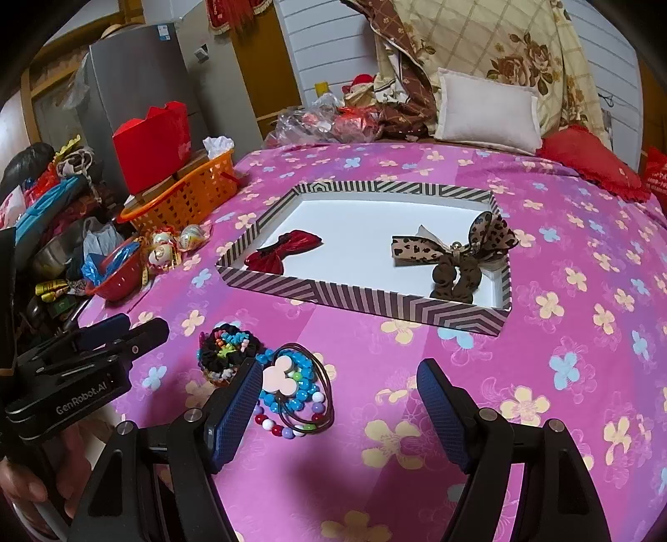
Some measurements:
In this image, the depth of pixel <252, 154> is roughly 31 in.
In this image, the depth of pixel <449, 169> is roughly 17 in.
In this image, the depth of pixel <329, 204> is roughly 16 in.
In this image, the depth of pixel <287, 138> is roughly 31 in.
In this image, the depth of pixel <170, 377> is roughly 9 in.
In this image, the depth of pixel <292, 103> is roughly 42 in.
